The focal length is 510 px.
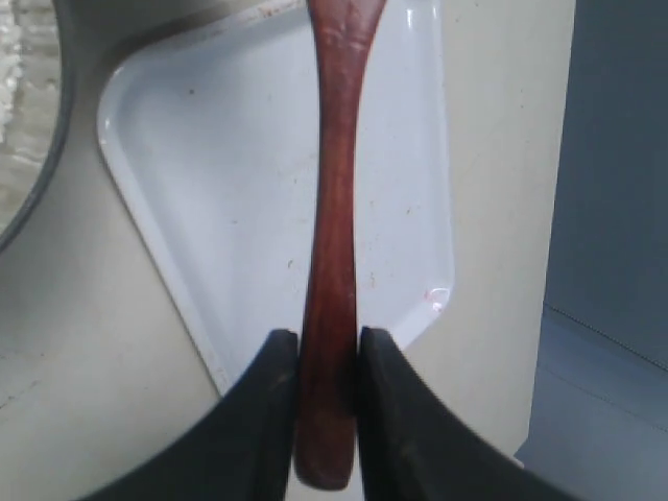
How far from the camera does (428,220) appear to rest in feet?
1.168

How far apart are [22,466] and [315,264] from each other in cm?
19.0

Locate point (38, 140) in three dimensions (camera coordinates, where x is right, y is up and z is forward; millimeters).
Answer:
(-77, 23, 135)

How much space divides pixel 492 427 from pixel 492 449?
1.902 ft

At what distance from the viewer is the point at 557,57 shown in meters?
0.406

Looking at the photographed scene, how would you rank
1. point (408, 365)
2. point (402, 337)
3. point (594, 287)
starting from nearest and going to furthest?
point (408, 365) → point (402, 337) → point (594, 287)

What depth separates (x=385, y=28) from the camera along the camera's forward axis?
0.271 meters

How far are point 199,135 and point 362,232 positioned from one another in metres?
0.126

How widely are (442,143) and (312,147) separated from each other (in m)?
0.105

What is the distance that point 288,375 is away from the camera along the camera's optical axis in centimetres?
9.3

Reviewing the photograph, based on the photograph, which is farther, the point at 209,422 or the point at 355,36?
the point at 355,36

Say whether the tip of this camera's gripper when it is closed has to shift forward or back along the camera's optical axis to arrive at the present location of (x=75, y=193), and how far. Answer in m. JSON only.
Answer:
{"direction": "forward", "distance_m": 0.075}

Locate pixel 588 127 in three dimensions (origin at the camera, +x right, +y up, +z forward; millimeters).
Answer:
(352, 140, 716)

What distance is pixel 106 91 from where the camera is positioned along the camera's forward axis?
186 millimetres

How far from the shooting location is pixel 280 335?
11.1 cm

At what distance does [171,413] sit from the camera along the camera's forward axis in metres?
0.263

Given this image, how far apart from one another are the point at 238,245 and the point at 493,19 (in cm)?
22.2

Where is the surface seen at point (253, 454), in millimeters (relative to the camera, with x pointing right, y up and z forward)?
(-11, -30, 69)

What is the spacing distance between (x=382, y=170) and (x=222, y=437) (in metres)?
0.246

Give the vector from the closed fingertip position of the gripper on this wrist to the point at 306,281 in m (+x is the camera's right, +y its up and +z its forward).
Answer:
(-0.015, 0.002, 0.173)

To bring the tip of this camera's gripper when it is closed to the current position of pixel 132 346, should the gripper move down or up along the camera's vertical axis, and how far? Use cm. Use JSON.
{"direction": "down", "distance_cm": 2.1}

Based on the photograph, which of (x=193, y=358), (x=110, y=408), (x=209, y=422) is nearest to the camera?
(x=209, y=422)

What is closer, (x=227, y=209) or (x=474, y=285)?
(x=227, y=209)

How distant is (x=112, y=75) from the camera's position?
0.608 feet

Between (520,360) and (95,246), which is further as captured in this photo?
(520,360)

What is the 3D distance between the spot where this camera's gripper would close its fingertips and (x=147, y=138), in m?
0.132

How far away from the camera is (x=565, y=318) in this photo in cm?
96.1
